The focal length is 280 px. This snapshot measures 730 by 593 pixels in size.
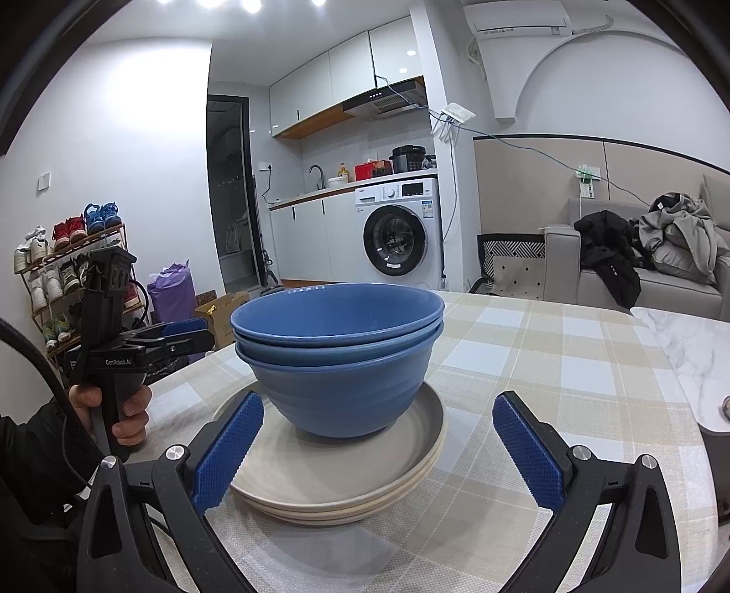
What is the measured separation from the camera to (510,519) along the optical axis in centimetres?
15.3

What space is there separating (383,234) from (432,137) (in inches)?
43.52

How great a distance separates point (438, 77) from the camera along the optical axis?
1430mm

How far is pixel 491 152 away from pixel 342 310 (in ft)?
7.804

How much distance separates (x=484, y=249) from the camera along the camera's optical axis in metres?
2.288

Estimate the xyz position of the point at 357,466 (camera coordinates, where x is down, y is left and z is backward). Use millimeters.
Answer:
(127, 17, -210)

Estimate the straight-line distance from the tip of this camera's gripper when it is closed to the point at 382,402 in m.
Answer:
0.071

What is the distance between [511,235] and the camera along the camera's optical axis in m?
2.102

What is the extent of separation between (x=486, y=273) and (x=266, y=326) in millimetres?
2380

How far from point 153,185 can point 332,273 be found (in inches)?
73.81

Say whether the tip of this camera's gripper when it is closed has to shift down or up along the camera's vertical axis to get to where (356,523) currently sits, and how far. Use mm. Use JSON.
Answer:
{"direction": "down", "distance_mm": 126}

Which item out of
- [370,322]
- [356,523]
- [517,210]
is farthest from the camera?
[517,210]

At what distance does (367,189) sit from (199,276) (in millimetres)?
1471

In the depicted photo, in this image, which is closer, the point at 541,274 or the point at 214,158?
the point at 541,274

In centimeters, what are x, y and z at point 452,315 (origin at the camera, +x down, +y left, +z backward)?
(0.1, -15.3, -55.9)

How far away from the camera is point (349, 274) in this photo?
2612 mm

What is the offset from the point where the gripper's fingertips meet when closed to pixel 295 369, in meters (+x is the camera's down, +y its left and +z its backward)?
(-0.002, 0.052, -0.038)

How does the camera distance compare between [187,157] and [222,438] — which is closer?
[222,438]

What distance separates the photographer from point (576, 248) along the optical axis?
1209mm

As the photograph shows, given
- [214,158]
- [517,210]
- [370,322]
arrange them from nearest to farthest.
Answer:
[370,322], [517,210], [214,158]

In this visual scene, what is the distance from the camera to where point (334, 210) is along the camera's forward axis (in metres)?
2.446

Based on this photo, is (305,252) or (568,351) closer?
(568,351)

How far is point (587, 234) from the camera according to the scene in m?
1.218

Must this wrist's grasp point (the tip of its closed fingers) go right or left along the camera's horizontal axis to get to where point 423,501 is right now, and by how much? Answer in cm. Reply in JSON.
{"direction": "right", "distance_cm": 3.6}

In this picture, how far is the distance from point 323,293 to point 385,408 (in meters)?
0.163

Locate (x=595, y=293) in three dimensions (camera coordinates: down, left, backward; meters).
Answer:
(-0.121, -1.217, -1.214)

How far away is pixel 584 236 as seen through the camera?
4.051 feet
